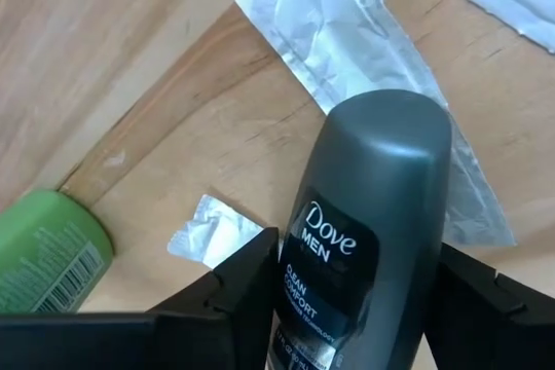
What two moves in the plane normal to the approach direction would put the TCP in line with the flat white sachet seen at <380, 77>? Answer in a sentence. For a straight-on approach to the flat white sachet seen at <380, 77>, shift the end effector 5 millimetres to the right and 53 millimetres up.
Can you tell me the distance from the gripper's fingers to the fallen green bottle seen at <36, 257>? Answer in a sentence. Right now, the fallen green bottle seen at <36, 257> is 89 millimetres from the gripper tips.
